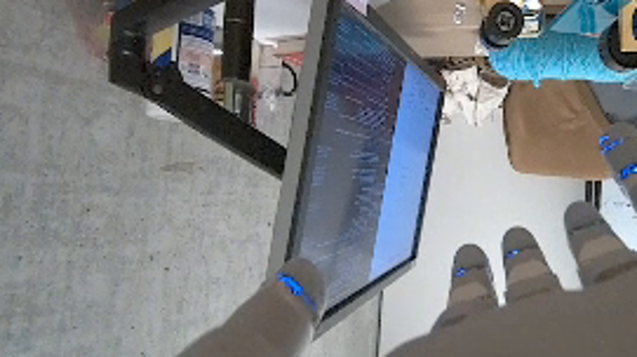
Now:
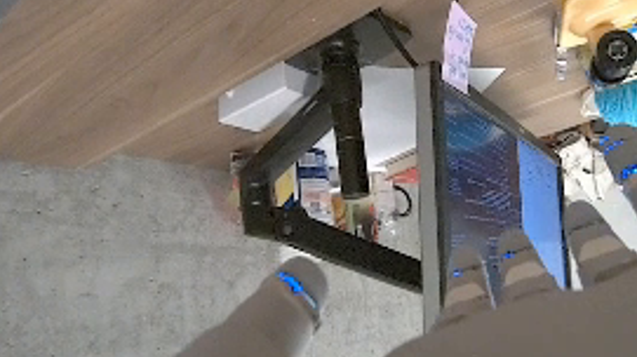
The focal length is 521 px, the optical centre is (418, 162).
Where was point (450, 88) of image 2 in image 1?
[347, 7]
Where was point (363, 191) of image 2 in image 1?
[243, 76]
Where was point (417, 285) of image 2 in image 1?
[279, 173]
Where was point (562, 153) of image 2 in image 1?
[451, 76]
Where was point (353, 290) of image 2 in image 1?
[221, 155]
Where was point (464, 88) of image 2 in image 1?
[363, 8]
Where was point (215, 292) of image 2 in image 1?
[67, 126]
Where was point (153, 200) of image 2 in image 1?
[5, 12]
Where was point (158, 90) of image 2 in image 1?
out of view
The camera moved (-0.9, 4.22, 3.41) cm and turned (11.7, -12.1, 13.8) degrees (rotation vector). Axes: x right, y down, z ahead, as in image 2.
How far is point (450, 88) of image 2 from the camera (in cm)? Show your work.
Match in image 1: (347, 7)
Lens distortion: small, but non-square pixels can throw off triangulation
Depth by eye ≈ 54.3 cm
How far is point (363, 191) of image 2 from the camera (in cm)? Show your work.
Match in image 1: (243, 76)
Lens distortion: small, but non-square pixels can throw off triangulation
Depth by eye ≈ 61.6 cm
